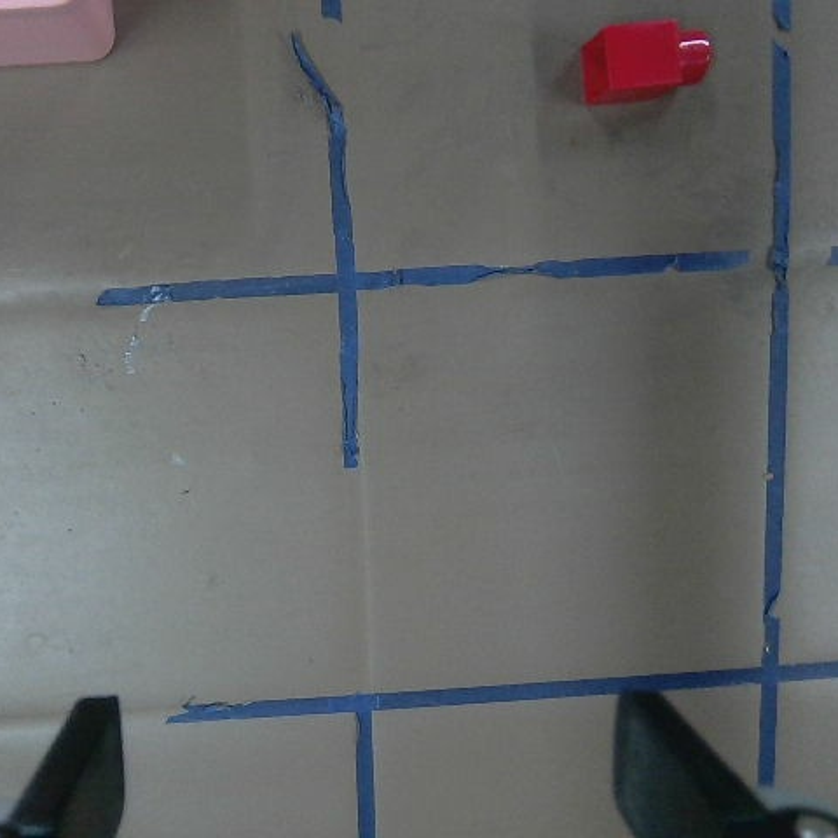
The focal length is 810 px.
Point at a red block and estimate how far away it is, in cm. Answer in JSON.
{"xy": [639, 61], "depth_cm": 39.1}
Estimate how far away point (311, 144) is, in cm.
42.3
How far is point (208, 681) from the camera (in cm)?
46.4
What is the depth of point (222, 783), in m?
0.474
